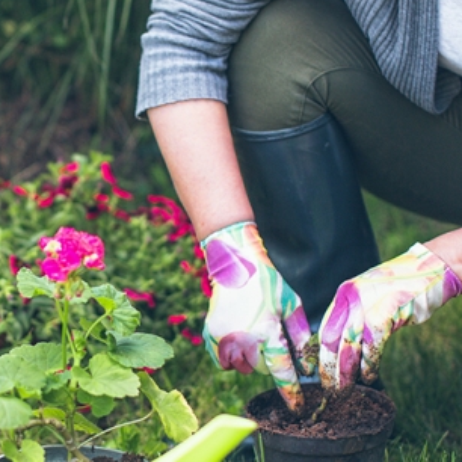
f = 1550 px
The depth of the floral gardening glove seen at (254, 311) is 5.2 feet.
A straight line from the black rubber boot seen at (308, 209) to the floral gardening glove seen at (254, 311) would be 0.6 feet long.
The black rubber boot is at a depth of 5.7 feet.
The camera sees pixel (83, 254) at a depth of 4.7 feet.
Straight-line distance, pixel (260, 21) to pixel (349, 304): 1.2 feet.
